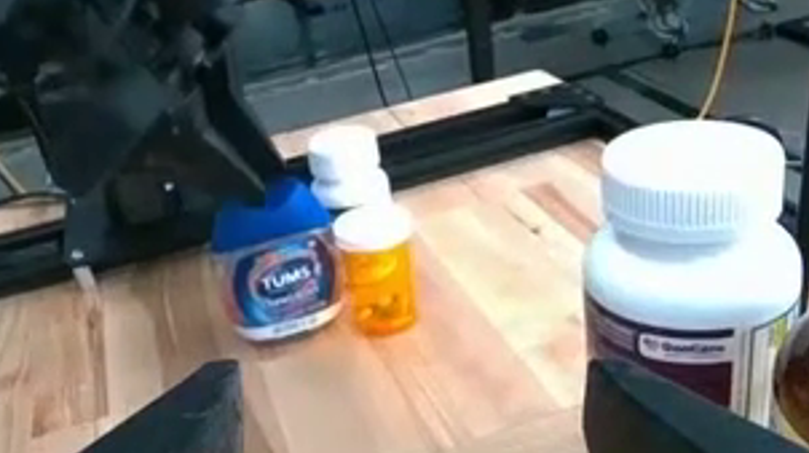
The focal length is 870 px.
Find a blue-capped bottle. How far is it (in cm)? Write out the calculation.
Pixel: (271, 242)
Edge pixels: (263, 203), (295, 333)
Size in pixels = √((295 − 263)² + (333 − 203)²) = 134 px
True size ≈ 7.8 cm
Depth = focal length × true size / size in pixels = 870 × 7.8 / 134 = 50.6 cm
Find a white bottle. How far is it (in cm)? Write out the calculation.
Pixel: (695, 269)
Edge pixels: (590, 244), (800, 283)
Size in pixels = √((800 − 590)² + (283 − 244)²) = 214 px
True size ≈ 5.9 cm
Depth = focal length × true size / size in pixels = 870 × 5.9 / 214 = 24.0 cm
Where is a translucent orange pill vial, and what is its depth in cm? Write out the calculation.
Pixel: (373, 229)
Edge pixels: (371, 205), (379, 333)
Size in pixels = √((379 − 371)² + (333 − 205)²) = 128 px
True size ≈ 7.3 cm
Depth = focal length × true size / size in pixels = 870 × 7.3 / 128 = 49.6 cm
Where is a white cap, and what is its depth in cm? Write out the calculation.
Pixel: (695, 172)
Edge pixels: (604, 182), (783, 182)
Size in pixels = 783 − 604 = 179 px
True size ≈ 4.8 cm
Depth = focal length × true size / size in pixels = 870 × 4.8 / 179 = 23.3 cm
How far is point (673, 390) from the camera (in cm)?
9.4
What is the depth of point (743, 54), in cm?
313.1
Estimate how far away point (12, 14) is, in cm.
36.7
